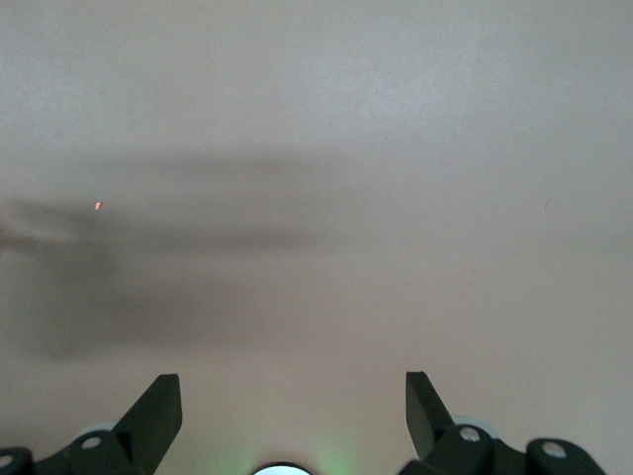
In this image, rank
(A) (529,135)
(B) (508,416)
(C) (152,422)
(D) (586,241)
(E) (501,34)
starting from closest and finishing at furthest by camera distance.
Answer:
(C) (152,422) < (E) (501,34) < (A) (529,135) < (D) (586,241) < (B) (508,416)

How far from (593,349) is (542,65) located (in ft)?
1.494

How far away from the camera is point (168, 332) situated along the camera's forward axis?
0.622 metres

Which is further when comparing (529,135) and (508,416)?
(508,416)

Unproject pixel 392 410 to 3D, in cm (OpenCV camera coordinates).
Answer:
(12.7, 29.7, 66.2)

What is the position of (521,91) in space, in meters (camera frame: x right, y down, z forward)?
(0.271, -0.197, 0.508)

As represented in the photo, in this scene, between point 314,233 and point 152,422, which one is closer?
point 152,422

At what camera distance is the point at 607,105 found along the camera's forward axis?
511 millimetres

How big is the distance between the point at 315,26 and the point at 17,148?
0.450 m

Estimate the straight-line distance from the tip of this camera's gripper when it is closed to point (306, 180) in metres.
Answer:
0.409

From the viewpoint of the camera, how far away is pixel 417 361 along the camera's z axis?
633 millimetres

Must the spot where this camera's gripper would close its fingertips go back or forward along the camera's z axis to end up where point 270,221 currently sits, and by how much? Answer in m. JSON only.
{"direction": "forward", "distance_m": 0.402}

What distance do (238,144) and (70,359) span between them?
467 millimetres

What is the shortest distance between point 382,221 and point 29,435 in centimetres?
73.7

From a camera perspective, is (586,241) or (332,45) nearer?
(332,45)

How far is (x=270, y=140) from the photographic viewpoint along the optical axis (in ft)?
1.742

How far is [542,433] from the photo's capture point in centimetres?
67.3

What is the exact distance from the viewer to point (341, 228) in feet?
1.860

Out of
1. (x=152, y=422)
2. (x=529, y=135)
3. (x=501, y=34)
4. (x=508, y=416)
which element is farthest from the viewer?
(x=508, y=416)

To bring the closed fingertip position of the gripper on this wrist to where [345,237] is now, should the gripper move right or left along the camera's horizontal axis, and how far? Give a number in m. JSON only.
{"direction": "right", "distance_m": 0.051}

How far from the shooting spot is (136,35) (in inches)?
19.44

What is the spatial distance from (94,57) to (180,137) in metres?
0.146

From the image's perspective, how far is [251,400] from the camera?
0.659 metres

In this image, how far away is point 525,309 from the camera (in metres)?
0.602

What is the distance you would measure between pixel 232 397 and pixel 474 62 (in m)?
0.636

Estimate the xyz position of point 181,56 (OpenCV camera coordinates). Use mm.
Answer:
(-181, -240, 501)

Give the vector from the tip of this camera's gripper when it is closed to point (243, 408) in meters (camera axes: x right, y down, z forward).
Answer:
(-0.120, 0.235, 0.501)
